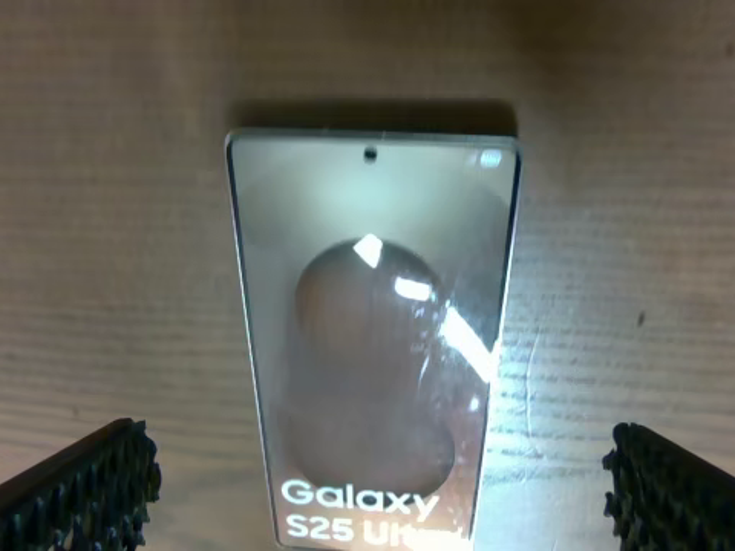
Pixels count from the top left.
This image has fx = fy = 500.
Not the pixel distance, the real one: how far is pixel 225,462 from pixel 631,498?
5.8 inches
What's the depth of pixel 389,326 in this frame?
5.8 inches
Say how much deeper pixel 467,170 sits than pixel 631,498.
1.3 inches
